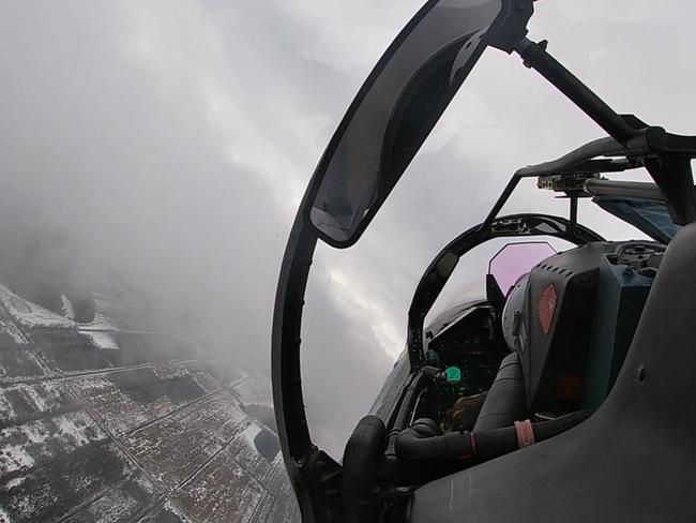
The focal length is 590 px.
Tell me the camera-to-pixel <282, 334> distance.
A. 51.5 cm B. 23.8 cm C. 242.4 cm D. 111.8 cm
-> D
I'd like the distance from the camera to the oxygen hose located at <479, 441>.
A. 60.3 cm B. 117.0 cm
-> B
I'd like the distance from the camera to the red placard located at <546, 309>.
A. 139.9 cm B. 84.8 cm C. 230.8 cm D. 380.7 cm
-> A
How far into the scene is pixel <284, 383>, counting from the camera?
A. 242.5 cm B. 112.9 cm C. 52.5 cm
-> B
